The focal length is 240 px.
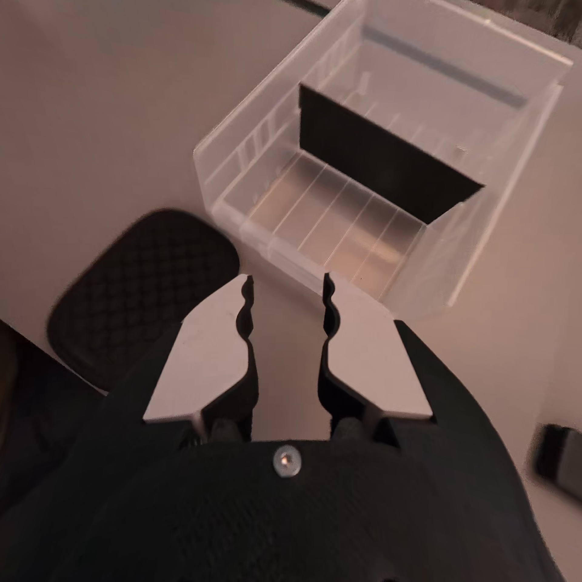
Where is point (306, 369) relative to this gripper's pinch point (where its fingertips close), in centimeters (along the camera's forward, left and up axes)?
(9.9, -1.7, -8.6)

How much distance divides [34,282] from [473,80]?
20.27 inches

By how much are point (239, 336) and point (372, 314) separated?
52 mm

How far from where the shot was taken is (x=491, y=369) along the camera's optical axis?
25.3cm

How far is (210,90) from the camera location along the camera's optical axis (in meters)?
0.330

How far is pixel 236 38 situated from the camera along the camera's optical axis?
1.173 ft

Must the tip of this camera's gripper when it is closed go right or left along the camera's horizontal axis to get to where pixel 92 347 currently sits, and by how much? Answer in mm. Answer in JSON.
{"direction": "left", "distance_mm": 178}

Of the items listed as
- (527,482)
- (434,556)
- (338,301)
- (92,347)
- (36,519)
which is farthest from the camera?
(36,519)

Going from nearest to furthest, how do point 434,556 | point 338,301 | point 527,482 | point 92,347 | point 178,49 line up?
point 434,556 → point 338,301 → point 92,347 → point 527,482 → point 178,49

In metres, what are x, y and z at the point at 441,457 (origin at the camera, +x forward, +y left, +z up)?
(0.054, -0.033, -0.037)

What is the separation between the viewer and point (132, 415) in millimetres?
62

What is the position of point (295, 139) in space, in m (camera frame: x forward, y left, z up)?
(0.288, -0.005, 0.179)

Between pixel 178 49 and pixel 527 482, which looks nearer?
pixel 527 482

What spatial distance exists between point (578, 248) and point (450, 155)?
0.189 metres

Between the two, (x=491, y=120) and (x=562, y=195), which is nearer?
(x=491, y=120)

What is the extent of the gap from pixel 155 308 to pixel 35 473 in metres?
0.282

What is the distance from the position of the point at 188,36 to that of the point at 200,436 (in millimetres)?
516

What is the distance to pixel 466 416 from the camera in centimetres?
6.2

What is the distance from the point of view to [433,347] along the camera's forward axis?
25.6 centimetres

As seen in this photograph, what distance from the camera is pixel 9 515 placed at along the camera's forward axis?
281 millimetres

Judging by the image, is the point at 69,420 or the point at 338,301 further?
the point at 69,420

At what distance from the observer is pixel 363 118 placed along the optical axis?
0.229 m

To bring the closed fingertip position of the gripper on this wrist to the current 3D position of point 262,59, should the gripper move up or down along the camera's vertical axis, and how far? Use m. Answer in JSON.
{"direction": "up", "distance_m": 0.324}

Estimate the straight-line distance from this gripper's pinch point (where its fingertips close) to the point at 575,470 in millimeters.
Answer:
351

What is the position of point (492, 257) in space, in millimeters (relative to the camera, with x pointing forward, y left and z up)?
(286, -236, 40)

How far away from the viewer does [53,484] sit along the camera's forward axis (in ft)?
0.971

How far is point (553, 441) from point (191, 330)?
380mm
